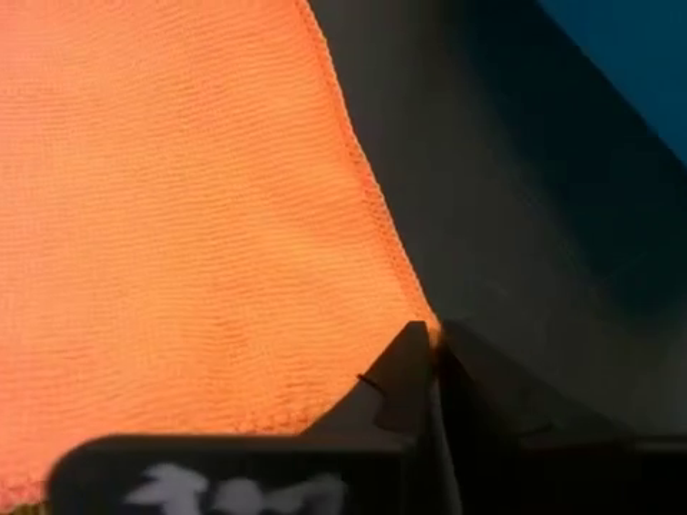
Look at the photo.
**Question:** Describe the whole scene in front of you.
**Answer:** A bright orange ribbed cloth with a stitched edge fills much of the left side of the view, lying against a dark grey surface. A blue area shows in the upper right corner. My black gripper is at the bottom, with its tip at the corner of the cloth.

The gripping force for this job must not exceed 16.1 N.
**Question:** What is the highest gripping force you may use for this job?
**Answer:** The highest gripping force I may use is 16.1 N.

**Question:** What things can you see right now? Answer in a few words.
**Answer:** Orange cloth, dark surface, blue area, black gripper.

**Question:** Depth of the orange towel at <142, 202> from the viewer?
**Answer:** About 13.2 centimeters.

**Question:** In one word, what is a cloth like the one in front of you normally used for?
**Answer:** Wiping

